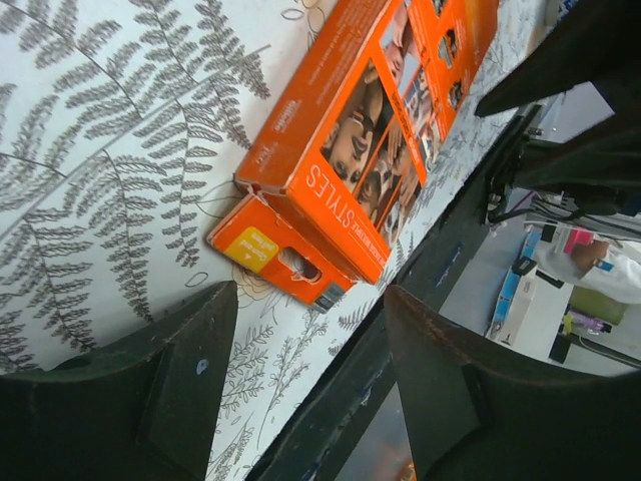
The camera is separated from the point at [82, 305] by 107 millimetres.
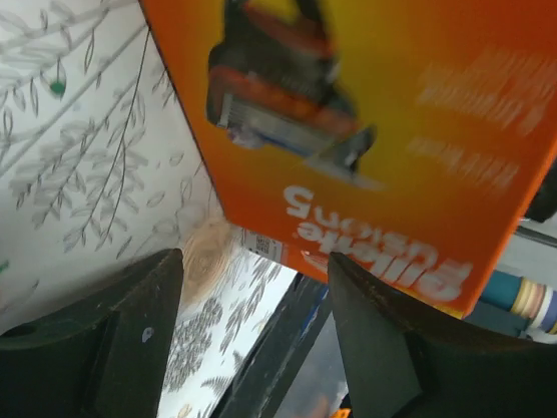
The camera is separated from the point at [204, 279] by 176 millimetres.
